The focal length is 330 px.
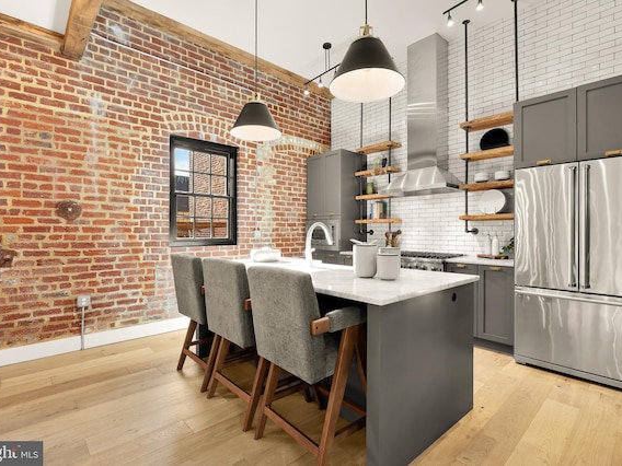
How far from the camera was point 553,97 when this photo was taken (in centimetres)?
289

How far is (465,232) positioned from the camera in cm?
421

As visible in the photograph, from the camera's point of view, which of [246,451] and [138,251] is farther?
[138,251]

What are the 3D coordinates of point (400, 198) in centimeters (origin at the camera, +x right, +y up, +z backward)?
(136, 53, -501)

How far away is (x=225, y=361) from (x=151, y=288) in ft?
6.03

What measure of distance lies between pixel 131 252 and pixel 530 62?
5103mm

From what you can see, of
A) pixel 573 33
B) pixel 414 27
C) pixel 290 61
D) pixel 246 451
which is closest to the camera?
pixel 246 451

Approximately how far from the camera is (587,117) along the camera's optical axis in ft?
8.90

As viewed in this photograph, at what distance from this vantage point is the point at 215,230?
4.79 meters

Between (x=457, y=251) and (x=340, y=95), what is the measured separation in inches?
114

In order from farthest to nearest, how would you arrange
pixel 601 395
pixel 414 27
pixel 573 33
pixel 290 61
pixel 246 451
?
pixel 290 61 > pixel 414 27 > pixel 573 33 > pixel 601 395 > pixel 246 451

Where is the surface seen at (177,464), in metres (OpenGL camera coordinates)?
(-0.70, -1.23, -1.76)

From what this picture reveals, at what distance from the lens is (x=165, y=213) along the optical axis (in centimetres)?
409

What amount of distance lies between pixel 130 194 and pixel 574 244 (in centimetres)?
447

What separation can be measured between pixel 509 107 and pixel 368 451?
4.06 metres

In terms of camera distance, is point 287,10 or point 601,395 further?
point 287,10

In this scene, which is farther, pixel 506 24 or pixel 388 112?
pixel 388 112

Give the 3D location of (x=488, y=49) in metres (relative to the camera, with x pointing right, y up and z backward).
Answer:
(2.24, 2.30, -4.10)

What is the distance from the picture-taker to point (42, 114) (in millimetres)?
3343

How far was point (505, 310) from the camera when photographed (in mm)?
3256

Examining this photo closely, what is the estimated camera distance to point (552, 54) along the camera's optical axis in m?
3.60

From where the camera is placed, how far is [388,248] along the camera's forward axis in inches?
82.2

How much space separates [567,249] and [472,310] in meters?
1.27
